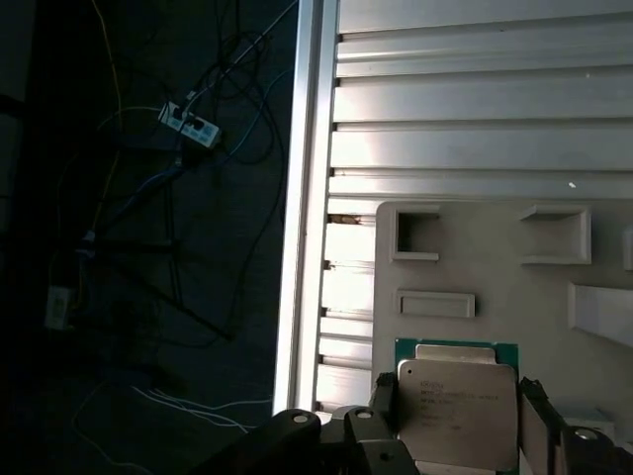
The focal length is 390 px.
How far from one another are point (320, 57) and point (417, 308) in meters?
0.21

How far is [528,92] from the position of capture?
271mm

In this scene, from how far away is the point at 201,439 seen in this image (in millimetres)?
1148

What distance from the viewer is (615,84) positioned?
0.843 ft

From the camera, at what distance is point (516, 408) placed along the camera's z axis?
5.26 inches

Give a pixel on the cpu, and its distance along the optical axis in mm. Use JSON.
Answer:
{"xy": [457, 408], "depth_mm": 137}

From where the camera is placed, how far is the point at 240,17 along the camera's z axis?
3.883 ft

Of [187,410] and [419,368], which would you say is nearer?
[419,368]

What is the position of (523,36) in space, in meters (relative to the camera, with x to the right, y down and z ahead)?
(0.147, -0.147, 0.274)

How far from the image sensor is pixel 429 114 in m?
0.29

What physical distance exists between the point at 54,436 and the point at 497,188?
5.366ft

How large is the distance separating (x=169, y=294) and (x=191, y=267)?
0.11 meters

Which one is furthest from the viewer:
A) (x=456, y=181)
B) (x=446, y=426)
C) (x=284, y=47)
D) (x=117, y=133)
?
(x=117, y=133)

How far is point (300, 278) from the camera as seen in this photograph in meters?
0.31

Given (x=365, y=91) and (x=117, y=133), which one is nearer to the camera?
(x=365, y=91)

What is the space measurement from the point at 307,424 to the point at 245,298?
1.05 metres

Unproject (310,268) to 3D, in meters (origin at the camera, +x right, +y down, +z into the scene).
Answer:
(-0.004, 0.018, 0.308)

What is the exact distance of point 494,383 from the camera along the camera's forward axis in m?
0.14
